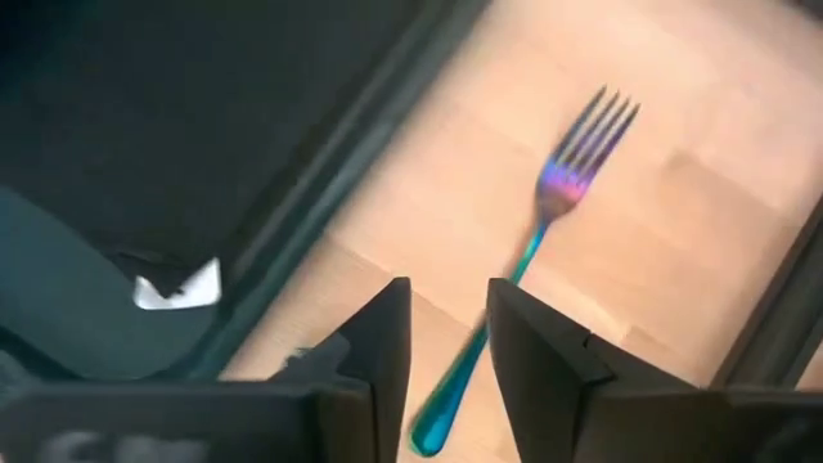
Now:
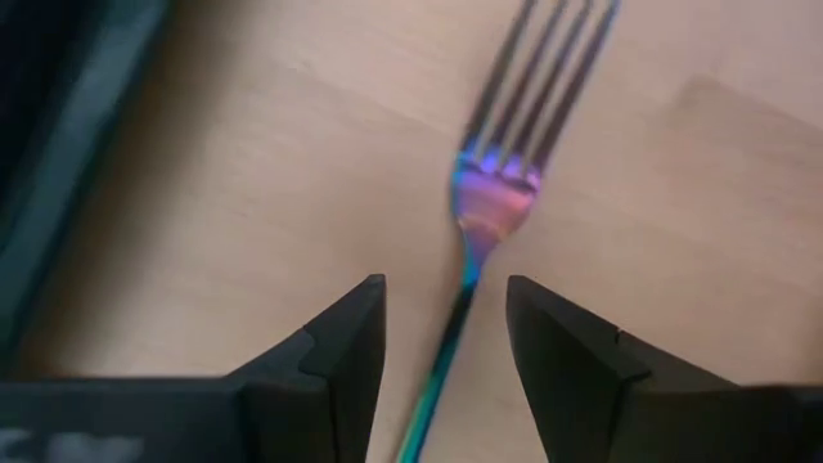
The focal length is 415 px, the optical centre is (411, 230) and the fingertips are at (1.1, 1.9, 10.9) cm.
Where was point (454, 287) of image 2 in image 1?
[530, 236]
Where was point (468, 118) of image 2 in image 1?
[554, 148]
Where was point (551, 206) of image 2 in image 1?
[589, 211]
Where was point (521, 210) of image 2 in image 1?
[574, 200]
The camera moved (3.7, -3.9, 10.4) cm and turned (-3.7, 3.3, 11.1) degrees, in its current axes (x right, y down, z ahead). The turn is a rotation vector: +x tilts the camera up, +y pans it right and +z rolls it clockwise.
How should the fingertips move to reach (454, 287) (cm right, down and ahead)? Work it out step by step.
Match in image 1: (530, 236)
Lens distortion: small
Corrected for the turn = (530, 236) rotated by (3.7, -3.3, -11.1) degrees = (501, 189)
Parallax in y = 189 - 287 = -98 px
Pixels from centre = 189 - 230 = -41 px
Depth = (focal length * move down - pixels from centre * move ahead) / parallax = (415 * (-3.9) - (-41) * 10.4) / (-98) = (-1618.5 - (-426.4)) / (-98) = -1192.1 / (-98) = 12.2 cm
Right of the camera = (x - centre x) * depth / focal length = (454 - 411) * 12.2 / 415 = 1.3 cm
Down from the camera = (y - centre y) * depth / focal length = (287 - 230) * 12.2 / 415 = 1.7 cm
Offset = (right, down, depth) - fingertips = (1.3, 1.7, 12.2) - (1.1, 1.9, 10.9) = (0.2, -0.2, 1.3) cm
Between the fingers? maybe
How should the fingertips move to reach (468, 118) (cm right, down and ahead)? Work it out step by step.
Match in image 1: (554, 148)
Lens distortion: too large to triangulate
Depth: about 11.8 cm
Right of the camera = (x - centre x) * depth / focal length = (468 - 411) * 11.8 / 415 = 1.6 cm
Down from the camera = (y - centre y) * depth / focal length = (118 - 230) * 11.8 / 415 = -3.2 cm
Offset = (right, down, depth) - fingertips = (1.6, -3.2, 11.8) - (1.1, 1.9, 10.9) = (0.5, -5.1, 0.9) cm
Between the fingers? no
